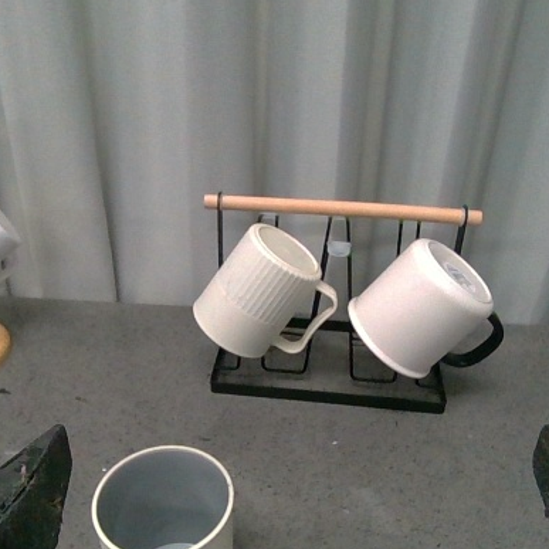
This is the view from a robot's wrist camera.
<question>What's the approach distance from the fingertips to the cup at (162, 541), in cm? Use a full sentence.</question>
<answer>The remaining forward travel before the fingers are even with the cup at (162, 541) is 18.9 cm.</answer>
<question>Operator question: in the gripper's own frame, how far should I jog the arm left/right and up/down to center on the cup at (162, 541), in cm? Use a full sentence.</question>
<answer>The sideways and vertical offset from the gripper's axis to the cup at (162, 541) is 6.7 cm left and 27.1 cm down.</answer>
